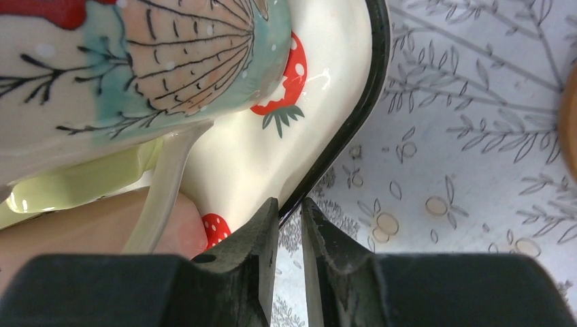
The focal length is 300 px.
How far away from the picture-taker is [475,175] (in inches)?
4.41

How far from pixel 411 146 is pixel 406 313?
0.337 feet

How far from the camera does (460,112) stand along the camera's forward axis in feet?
0.357

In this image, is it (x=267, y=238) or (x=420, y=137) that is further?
(x=420, y=137)

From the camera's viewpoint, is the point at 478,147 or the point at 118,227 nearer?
the point at 478,147

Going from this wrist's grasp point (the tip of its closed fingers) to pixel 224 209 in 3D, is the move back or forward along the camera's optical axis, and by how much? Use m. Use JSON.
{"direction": "forward", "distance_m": 0.033}

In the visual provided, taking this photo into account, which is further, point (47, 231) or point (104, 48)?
point (47, 231)

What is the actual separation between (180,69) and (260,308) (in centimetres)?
7.2

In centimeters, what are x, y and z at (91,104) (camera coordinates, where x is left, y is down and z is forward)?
(4.8, -1.5, 7.1)

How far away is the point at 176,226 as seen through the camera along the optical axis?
172 millimetres

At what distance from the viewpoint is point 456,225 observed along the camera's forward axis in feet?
0.399

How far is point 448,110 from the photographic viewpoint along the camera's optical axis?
0.111 meters

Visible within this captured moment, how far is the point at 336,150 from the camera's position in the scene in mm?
136

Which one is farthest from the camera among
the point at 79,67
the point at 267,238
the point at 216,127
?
the point at 216,127

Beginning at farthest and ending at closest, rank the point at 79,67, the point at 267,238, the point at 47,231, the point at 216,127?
the point at 216,127 → the point at 47,231 → the point at 267,238 → the point at 79,67

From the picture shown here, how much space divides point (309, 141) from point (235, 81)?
0.163 feet

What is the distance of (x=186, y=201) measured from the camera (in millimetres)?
185

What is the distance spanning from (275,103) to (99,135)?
0.085 m

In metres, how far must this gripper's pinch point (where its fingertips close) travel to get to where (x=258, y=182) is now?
0.026

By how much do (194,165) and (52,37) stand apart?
0.430 feet

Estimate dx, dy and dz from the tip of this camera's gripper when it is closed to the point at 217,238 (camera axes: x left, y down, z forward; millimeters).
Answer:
(47, 28, 39)

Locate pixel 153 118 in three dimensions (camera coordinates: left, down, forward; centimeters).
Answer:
(4.2, -1.4, 8.8)

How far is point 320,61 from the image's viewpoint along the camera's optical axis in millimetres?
128

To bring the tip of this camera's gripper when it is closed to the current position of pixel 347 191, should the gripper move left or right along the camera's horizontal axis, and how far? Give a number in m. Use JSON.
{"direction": "right", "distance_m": 0.029}

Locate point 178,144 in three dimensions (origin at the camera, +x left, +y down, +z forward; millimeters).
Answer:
(46, -9, 119)

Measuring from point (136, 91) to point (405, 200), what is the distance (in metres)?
0.112

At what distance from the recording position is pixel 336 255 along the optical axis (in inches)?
2.98
